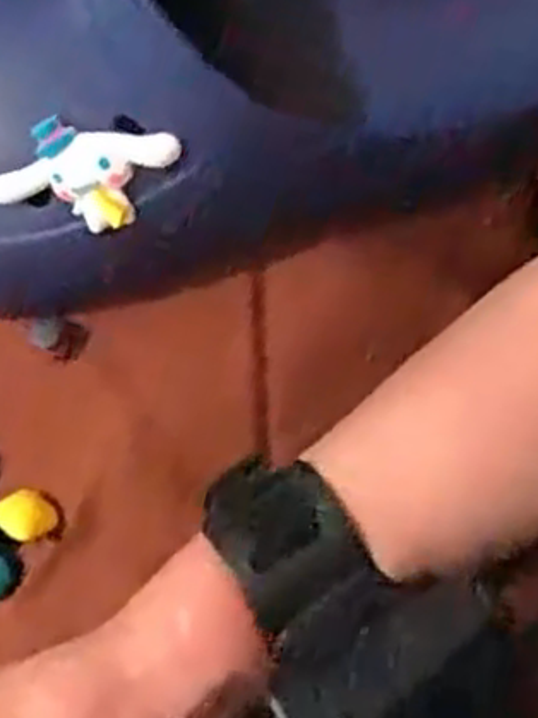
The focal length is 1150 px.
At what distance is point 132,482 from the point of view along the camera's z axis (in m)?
0.41

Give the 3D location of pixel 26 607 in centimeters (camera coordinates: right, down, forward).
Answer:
(-7.7, 7.8, 39.9)

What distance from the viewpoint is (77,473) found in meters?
0.41

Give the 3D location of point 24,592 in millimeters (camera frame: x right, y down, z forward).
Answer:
(-78, 73, 402)

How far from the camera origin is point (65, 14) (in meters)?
0.37

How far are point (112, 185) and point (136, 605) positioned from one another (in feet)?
0.42

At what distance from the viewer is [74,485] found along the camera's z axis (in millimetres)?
414

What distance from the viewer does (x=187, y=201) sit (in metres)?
0.38

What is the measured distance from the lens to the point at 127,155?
0.37 m

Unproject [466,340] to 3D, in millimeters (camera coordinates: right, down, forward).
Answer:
(63, -6, 363)

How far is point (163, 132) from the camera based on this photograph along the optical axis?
1.207 feet

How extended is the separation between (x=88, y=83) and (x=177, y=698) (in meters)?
0.18

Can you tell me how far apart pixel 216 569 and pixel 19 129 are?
0.16 m

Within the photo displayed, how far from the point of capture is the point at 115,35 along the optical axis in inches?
14.00

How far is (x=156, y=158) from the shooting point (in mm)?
372
